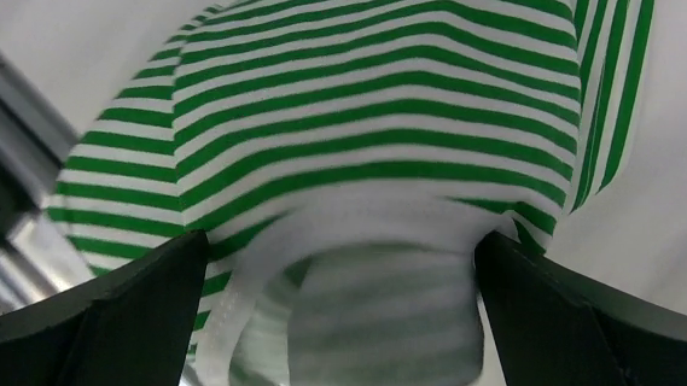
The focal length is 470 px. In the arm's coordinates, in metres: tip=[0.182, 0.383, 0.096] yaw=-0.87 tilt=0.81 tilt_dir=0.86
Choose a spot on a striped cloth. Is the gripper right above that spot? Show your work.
Striped cloth: pixel (435, 44)
Spot straight below the gripper: (339, 242)
Error right in the picture ≈ 0.029 m
Error up in the picture ≈ 0.062 m
Picture right, in the arm's axes = (cos(yaw), sin(yaw)) = (cos(-0.87), sin(-0.87)) = (0.645, -0.764)
Picture up, in the arm's axes = (-sin(yaw), cos(yaw)) = (0.764, 0.645)
Move = error right × picture right + error up × picture up = 0.029 × (0.645, -0.764) + 0.062 × (0.764, 0.645) = (0.066, 0.018) m
New position = tip + move = (0.182, 0.383) + (0.066, 0.018) = (0.248, 0.401) m
Distance to move = √(0.066² + 0.018²) = 0.068 m
Lined up (within 0.02 m)? 0.068 ≥ 0.02, so no
